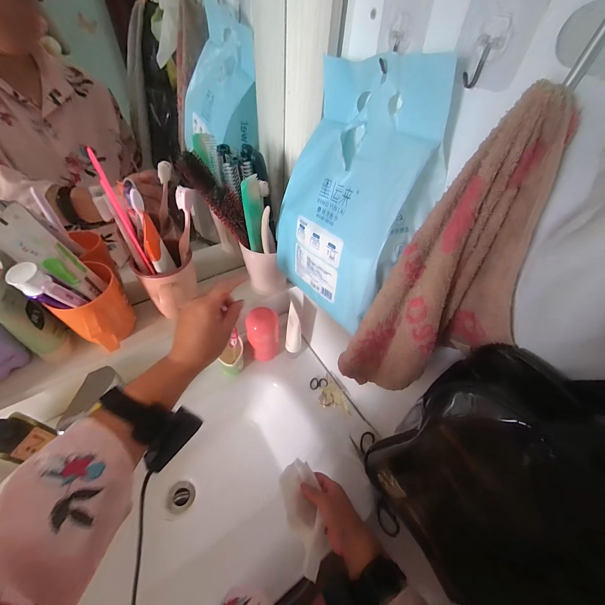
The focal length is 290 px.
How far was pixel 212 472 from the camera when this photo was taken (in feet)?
2.262

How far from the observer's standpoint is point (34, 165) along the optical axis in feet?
2.226

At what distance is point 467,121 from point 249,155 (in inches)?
11.76

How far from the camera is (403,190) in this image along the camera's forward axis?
0.885 feet

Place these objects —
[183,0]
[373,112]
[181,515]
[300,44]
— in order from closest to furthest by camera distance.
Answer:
[373,112]
[300,44]
[183,0]
[181,515]

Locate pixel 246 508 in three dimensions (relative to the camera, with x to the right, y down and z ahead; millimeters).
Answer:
(-123, 455, 643)

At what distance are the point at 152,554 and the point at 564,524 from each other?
0.715 metres

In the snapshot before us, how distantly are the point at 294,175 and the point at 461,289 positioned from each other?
0.251 metres

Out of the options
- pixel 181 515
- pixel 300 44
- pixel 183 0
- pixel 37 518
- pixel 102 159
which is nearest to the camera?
pixel 37 518

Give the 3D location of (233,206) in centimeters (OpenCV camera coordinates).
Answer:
(-9.4, -13.1, 39.6)

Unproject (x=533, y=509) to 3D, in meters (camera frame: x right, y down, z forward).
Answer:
(0.226, 0.204, 0.286)

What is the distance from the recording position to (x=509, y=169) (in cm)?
20.0

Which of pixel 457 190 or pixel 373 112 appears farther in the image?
pixel 373 112

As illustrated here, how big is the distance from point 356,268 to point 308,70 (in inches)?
10.26

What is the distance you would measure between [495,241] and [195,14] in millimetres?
662

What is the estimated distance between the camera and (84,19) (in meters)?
1.206

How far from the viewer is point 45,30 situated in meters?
1.162

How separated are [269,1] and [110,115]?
2.047ft

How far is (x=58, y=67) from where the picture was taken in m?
0.677

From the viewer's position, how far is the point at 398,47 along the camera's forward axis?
27.4 cm

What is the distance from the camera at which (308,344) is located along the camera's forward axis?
0.768 m

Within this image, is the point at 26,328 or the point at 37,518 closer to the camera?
the point at 37,518
